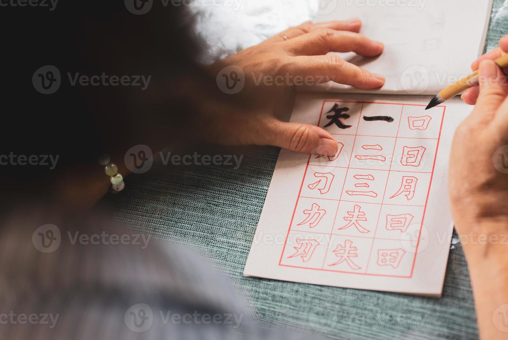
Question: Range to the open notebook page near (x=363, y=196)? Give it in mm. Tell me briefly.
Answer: 579 mm from the camera.

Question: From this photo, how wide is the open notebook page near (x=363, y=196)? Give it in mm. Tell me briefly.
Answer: About 183 mm.

